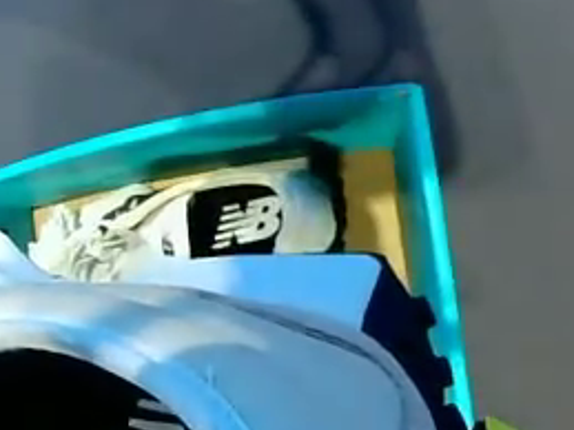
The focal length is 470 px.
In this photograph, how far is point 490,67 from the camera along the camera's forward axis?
0.37 meters

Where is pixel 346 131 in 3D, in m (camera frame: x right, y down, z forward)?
(0.040, -0.057, 0.317)

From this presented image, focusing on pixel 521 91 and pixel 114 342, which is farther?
pixel 521 91

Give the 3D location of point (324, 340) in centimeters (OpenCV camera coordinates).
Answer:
(0.7, 2.4, 8.9)

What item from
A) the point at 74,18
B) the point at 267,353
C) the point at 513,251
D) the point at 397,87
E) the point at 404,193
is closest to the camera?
the point at 267,353

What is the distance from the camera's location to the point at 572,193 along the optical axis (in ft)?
1.16

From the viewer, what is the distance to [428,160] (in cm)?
23.8

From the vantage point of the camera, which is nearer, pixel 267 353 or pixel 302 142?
pixel 267 353

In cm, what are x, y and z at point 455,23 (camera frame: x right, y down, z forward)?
(13.9, -17.4, 37.5)

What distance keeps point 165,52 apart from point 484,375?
0.41 metres

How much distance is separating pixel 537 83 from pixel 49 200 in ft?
1.49

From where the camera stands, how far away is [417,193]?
26.7 centimetres

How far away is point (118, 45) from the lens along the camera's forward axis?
0.42 meters

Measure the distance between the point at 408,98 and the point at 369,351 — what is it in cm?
18.6

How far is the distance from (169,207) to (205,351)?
233mm

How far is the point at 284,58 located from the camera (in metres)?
0.40

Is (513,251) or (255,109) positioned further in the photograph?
(513,251)

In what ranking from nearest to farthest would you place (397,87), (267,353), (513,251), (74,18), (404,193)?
(267,353) → (397,87) → (404,193) → (513,251) → (74,18)

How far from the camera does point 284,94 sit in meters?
0.40

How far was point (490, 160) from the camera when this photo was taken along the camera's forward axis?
1.203 ft

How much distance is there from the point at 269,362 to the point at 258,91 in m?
0.35

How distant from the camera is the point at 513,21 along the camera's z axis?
1.203 feet

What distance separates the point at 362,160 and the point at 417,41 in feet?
0.39
